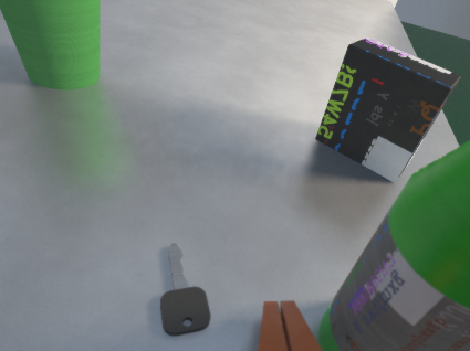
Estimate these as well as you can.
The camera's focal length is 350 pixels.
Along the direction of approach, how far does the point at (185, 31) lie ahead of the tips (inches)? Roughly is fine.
Something like 9 in.

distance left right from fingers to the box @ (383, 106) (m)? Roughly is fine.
Something like 0.07 m right.

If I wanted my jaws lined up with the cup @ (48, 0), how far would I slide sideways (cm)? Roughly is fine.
That's 13 cm left.

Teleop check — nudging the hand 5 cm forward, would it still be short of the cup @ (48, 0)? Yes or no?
Yes.

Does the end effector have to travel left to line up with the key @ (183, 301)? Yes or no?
Yes.

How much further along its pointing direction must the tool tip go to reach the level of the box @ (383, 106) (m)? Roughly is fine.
0.08 m more.

